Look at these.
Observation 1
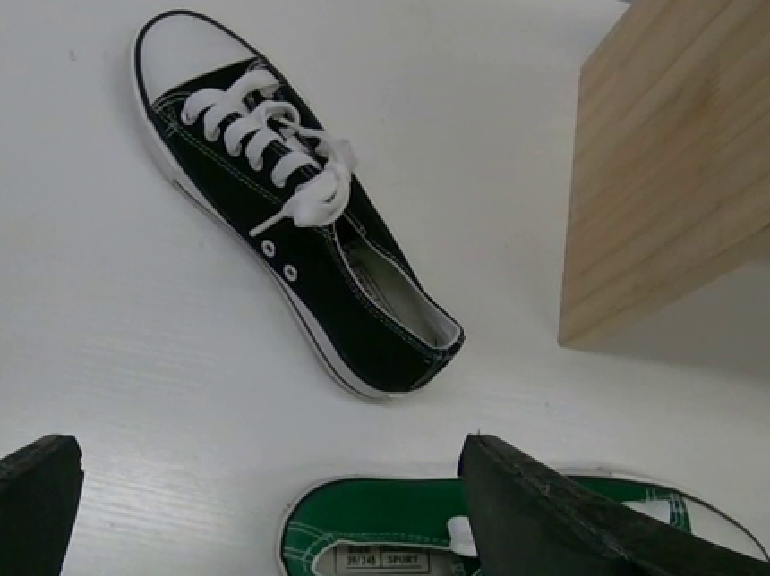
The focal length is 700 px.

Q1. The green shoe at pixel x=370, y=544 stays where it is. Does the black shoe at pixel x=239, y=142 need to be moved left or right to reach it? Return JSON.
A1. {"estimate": "right"}

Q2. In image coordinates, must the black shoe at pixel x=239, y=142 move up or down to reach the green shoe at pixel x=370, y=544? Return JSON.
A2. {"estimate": "down"}

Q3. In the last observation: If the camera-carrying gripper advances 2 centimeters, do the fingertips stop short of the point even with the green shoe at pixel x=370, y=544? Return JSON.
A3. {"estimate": true}

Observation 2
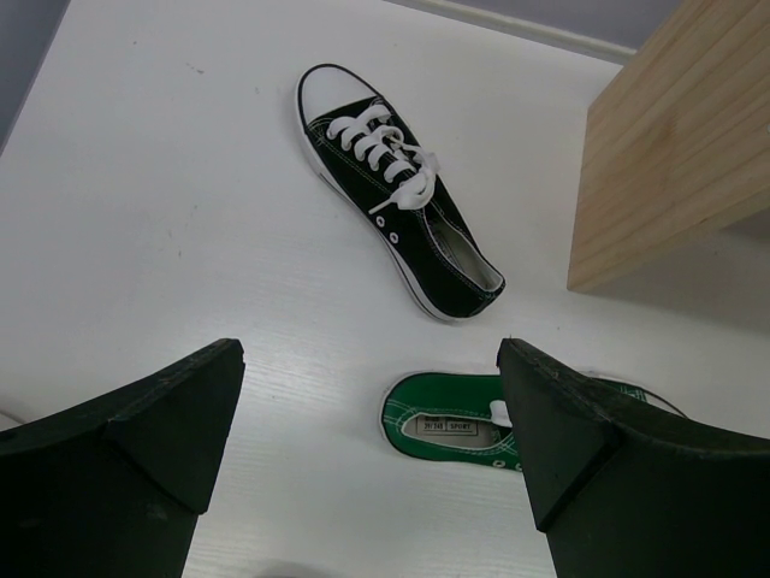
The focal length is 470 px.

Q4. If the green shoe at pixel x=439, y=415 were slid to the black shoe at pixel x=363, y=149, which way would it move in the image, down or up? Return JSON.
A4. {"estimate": "up"}

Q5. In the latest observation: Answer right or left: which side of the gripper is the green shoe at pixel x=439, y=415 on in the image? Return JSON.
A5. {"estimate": "right"}

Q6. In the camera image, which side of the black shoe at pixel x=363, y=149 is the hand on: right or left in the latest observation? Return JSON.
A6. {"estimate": "right"}

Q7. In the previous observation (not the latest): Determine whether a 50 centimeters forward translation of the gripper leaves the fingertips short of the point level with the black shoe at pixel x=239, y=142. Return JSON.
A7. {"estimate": false}

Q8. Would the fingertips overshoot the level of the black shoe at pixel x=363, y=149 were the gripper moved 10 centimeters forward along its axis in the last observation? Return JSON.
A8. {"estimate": false}

